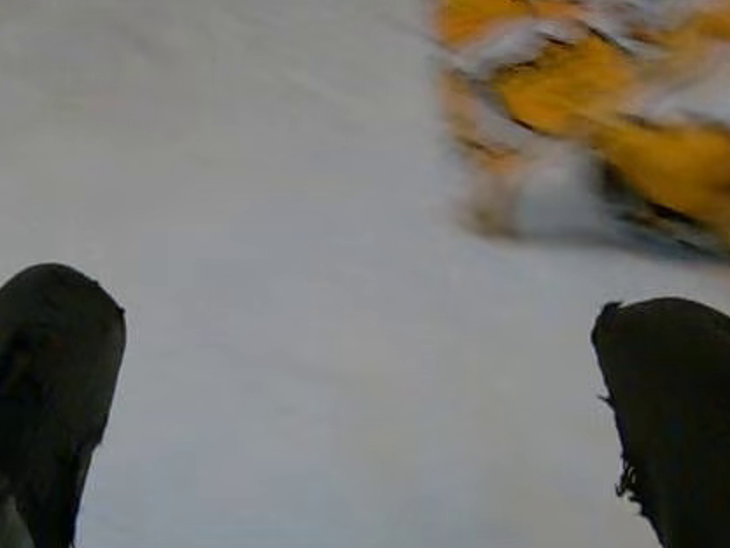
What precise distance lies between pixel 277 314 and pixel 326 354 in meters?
0.037

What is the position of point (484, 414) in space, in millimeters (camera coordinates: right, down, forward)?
(50, 59, 307)

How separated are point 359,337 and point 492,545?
4.38 inches

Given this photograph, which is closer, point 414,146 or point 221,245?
point 221,245

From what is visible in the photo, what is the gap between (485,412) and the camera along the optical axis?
1.011 feet

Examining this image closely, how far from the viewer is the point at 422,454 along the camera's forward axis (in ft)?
0.965

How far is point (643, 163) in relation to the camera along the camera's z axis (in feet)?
1.146

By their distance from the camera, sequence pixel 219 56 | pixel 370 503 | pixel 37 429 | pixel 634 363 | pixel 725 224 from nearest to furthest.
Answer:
pixel 37 429 → pixel 634 363 → pixel 370 503 → pixel 725 224 → pixel 219 56

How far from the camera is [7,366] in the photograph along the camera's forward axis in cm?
6.9

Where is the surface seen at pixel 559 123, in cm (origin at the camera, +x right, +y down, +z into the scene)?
(12.9, -10.1, 48.6)

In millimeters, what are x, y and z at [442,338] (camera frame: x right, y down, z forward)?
(36, 31, 340)

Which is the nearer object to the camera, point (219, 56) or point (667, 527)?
point (667, 527)

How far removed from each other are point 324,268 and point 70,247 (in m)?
0.149

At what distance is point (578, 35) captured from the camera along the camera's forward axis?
58.5 cm

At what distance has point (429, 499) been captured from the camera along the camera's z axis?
0.281m

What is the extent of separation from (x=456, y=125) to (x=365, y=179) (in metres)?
0.095

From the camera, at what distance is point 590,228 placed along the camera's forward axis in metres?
0.362

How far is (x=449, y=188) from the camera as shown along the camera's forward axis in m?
0.437

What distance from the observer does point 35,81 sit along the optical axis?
1.970 ft

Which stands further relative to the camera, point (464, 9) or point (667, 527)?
point (464, 9)

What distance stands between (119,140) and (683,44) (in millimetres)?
377

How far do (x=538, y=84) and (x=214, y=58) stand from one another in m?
0.286

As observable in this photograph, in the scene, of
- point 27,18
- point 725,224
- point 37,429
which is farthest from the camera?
point 27,18
